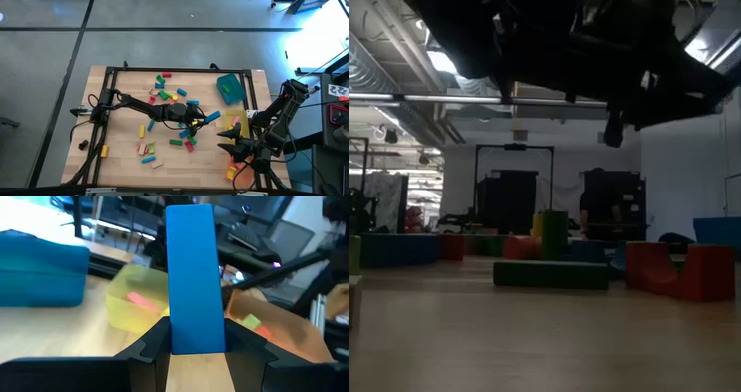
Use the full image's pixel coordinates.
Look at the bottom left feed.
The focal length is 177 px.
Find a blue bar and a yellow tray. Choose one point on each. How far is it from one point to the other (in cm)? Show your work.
Blue bar: at (195, 278), depth ≈ 10.0 cm
Yellow tray: at (126, 305), depth ≈ 27.0 cm
Gap in the image plane ≈ 8.9 cm
Depth gap = 27.0 − 10.0 = 17.0 cm
Total distance = √(gap in the image plane² + depth gap²) = √(8.9² + 17.0²) = 19.2 cm
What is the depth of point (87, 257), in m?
0.365
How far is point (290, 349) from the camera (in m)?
0.380
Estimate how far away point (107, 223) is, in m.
2.733
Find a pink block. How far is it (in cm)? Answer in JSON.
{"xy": [144, 300], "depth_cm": 35.5}
